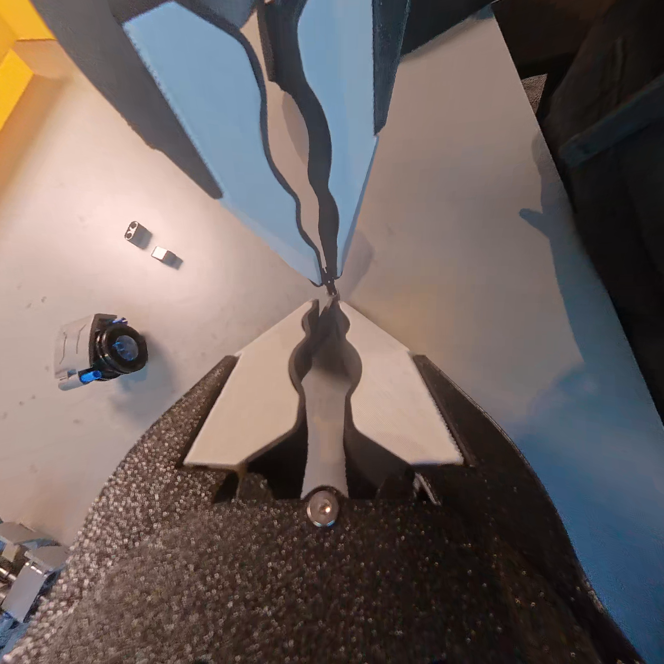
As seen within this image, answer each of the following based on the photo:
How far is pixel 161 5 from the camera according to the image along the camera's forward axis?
0.204 ft

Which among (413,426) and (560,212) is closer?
(413,426)

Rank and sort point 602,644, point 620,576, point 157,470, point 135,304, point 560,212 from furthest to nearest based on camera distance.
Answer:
point 135,304 > point 560,212 > point 620,576 > point 157,470 > point 602,644

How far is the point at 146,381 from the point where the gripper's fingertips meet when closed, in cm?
13.1

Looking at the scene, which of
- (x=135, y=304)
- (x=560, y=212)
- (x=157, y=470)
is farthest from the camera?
(x=135, y=304)

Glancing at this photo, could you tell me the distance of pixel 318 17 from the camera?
7.5 cm

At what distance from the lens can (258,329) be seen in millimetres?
176

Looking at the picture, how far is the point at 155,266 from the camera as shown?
19.9 centimetres

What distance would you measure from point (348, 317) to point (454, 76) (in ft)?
0.679

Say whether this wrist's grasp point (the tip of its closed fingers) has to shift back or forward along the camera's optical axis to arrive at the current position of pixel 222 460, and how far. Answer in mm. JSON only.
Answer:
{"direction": "back", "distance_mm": 89}

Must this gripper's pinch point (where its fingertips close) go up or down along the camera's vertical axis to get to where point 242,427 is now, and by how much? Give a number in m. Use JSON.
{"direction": "down", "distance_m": 0.039}

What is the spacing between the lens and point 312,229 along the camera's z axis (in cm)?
18.6

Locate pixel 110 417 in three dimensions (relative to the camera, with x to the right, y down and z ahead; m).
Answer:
(-0.141, 0.054, 0.177)

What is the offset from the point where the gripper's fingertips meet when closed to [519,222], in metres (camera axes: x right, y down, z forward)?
(0.112, -0.051, 0.014)

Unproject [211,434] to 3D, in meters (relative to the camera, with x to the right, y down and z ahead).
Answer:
(-0.030, 0.026, 0.070)

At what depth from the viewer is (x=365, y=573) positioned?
0.144ft

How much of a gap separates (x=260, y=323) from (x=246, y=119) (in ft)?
0.369

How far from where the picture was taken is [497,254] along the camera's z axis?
0.164m

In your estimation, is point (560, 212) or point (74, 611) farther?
point (560, 212)

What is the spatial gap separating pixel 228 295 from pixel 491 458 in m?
0.169

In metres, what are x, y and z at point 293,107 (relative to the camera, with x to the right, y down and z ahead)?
(-0.029, -0.168, 0.209)

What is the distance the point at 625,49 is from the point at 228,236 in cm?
22.5

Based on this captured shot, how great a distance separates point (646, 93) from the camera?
10.3 cm

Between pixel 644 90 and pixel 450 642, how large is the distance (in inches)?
7.02

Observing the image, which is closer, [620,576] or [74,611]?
[74,611]

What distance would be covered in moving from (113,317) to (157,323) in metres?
0.023

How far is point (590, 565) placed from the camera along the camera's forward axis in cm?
12.4
